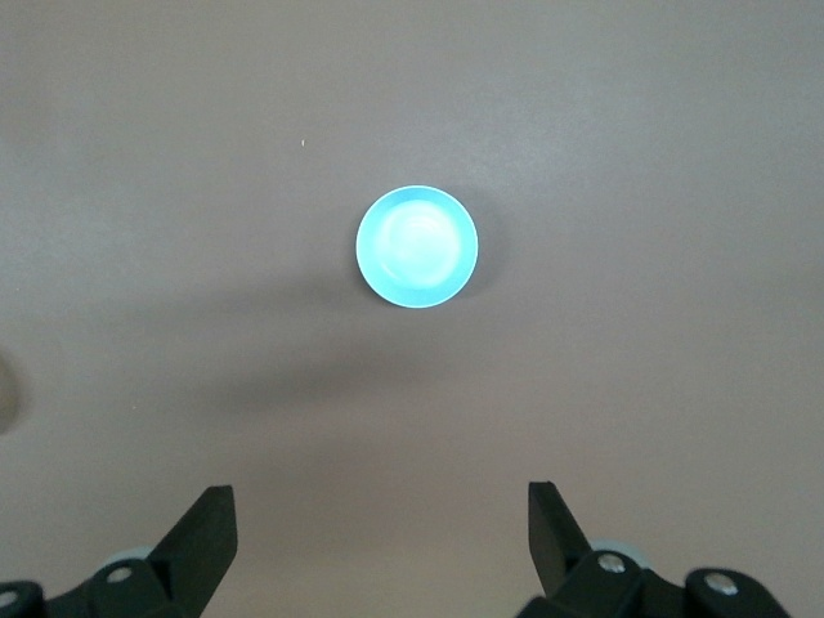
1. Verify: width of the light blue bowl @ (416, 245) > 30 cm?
no
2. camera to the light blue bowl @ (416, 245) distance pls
53.0 cm
